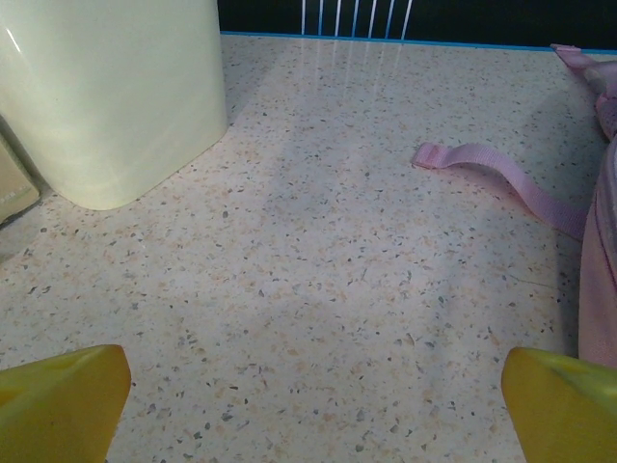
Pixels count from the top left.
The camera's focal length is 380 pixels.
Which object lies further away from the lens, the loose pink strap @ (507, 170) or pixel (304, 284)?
The loose pink strap @ (507, 170).
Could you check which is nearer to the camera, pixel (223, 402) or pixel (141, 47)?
Pixel (223, 402).
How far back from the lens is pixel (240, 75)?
325 millimetres.
